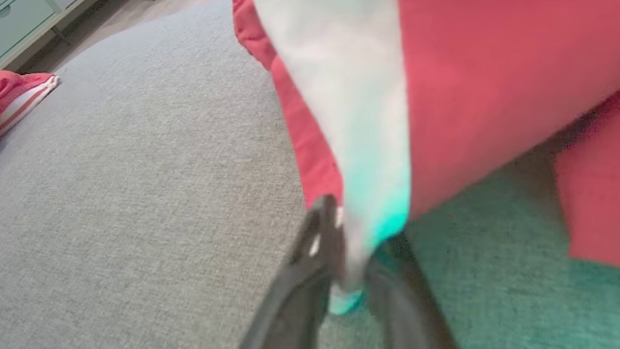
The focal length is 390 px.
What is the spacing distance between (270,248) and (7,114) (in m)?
0.346

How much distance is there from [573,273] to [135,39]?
16.00 inches

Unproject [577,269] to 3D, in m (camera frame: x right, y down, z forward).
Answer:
(0.059, 0.021, 0.081)

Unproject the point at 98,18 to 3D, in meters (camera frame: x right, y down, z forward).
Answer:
(-1.217, -0.901, 2.362)

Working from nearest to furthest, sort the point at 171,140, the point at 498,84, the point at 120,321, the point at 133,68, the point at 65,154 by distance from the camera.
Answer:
1. the point at 498,84
2. the point at 120,321
3. the point at 171,140
4. the point at 65,154
5. the point at 133,68

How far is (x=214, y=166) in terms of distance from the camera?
0.169 m

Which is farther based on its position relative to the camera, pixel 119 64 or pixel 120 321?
pixel 119 64

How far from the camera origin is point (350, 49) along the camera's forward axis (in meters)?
0.082

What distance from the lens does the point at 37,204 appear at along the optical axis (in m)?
0.225

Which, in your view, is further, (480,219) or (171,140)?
(171,140)

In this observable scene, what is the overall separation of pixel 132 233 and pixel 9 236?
0.100 metres

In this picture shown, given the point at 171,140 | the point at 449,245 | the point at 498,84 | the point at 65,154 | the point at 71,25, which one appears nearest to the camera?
the point at 498,84

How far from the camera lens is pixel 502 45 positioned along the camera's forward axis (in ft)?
0.243

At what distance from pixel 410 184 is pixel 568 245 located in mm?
44

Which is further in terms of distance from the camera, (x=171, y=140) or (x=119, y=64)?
(x=119, y=64)

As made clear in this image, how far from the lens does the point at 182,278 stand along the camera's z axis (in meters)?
0.137

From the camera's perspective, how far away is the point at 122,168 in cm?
20.6

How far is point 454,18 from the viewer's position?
0.078 metres

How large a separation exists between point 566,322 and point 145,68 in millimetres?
301

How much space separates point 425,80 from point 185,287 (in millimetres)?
103

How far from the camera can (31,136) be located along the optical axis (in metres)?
0.308

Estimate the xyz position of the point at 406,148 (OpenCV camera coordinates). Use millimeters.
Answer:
(19, -5, 75)

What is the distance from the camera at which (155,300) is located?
13.7 cm
